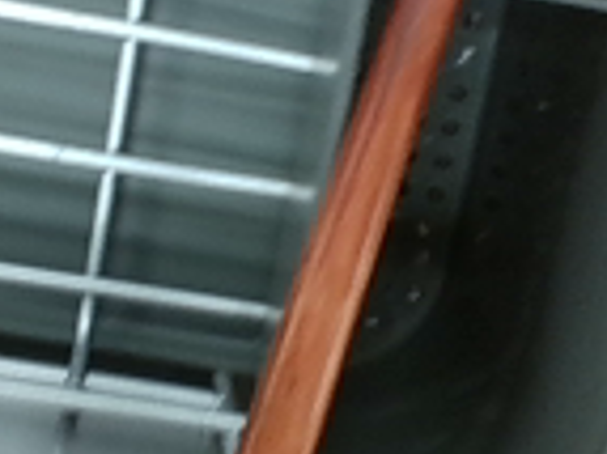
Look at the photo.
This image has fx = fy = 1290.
From the camera's point of view, is the point at (61,354) more than 20 cm away? Answer yes or no. -> Yes.
Compute the depth of the point at (282,163) in camera coordinates. -> Around 30.9 cm.
What's the camera depth reading for the point at (290,40)? -> Around 30.3 cm.
Tell me: the point at (167,362) or the point at (367,265), which is nearer the camera? -> The point at (367,265).
Who's farther from the camera here, the point at (562,417) or the point at (2,137)? -> The point at (2,137).
